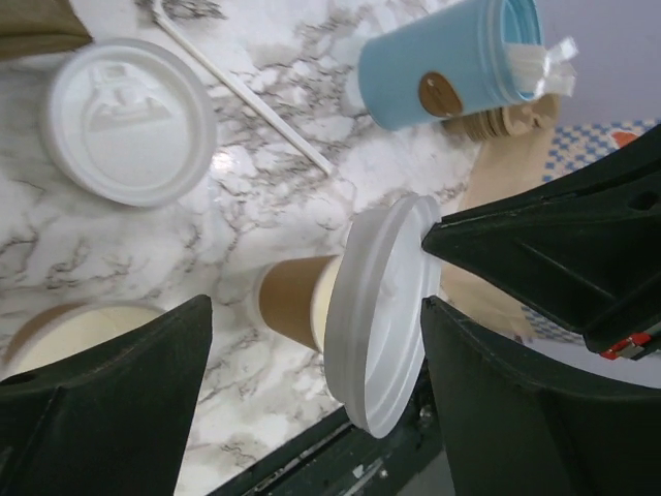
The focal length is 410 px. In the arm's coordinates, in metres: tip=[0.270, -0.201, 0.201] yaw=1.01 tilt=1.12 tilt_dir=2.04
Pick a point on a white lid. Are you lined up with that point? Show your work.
White lid: at (129, 121)
Going straight down, the gripper lands at: (315, 303)
Offset right in the image ≈ -0.017 m
Offset up in the image ≈ 0.095 m
Image right, in the arm's axes = (cos(yaw), sin(yaw)) = (cos(1.01), sin(1.01)) = (0.532, 0.847)
Image up, in the arm's axes = (-sin(yaw), cos(yaw)) = (-0.847, 0.532)
Move = offset right × image right + offset up × image up = -0.017 × (0.532, 0.847) + 0.095 × (-0.847, 0.532) = (-0.090, 0.036) m
Goal = tip + move = (0.270, -0.201) + (-0.090, 0.036) = (0.180, -0.165) m
Length of the move = √((-0.090)² + 0.036²) = 0.097 m
Lined up (within 0.02 m)? 0.097 ≥ 0.02, so no
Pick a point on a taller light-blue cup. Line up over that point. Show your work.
Taller light-blue cup: at (439, 67)
Going straight down, the gripper lands at: (315, 303)
Offset right in the image ≈ 0.237 m
Offset up in the image ≈ 0.192 m
Image right, in the arm's axes = (cos(yaw), sin(yaw)) = (cos(1.01), sin(1.01)) = (0.532, 0.847)
Image up, in the arm's axes = (-sin(yaw), cos(yaw)) = (-0.847, 0.532)
Move = offset right × image right + offset up × image up = 0.237 × (0.532, 0.847) + 0.192 × (-0.847, 0.532) = (-0.037, 0.303) m
Goal = tip + move = (0.270, -0.201) + (-0.037, 0.303) = (0.233, 0.102) m
Length of the move = √((-0.037)² + 0.303²) = 0.305 m
Lined up to begin with (within 0.02 m)? 0.305 ≥ 0.02, so no
